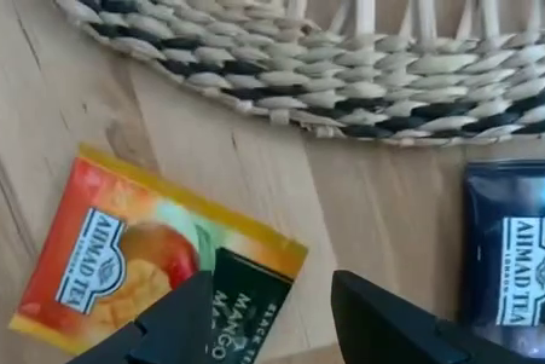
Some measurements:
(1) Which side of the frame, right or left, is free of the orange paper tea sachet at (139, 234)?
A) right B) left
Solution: A
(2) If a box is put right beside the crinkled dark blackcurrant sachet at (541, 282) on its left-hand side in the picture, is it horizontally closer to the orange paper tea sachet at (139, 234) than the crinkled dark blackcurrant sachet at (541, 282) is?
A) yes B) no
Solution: A
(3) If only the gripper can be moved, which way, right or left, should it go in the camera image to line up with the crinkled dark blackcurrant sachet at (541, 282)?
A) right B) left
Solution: A
